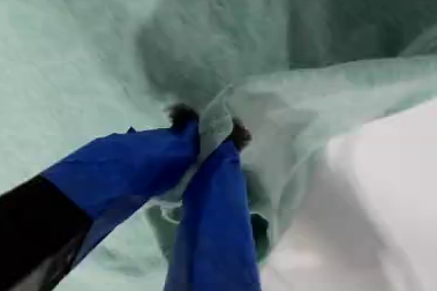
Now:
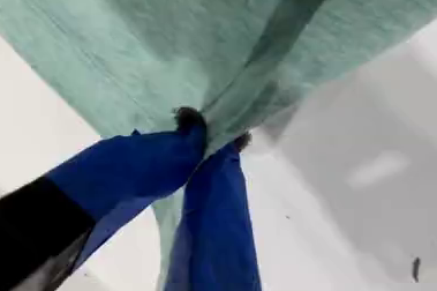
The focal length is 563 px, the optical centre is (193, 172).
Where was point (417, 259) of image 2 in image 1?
out of view
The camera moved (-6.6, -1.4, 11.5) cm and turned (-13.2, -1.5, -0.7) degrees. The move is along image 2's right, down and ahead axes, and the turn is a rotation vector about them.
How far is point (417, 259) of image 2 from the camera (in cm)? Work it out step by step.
In image 1: out of view, so can't triangulate
Estimated depth ~ 21.5 cm
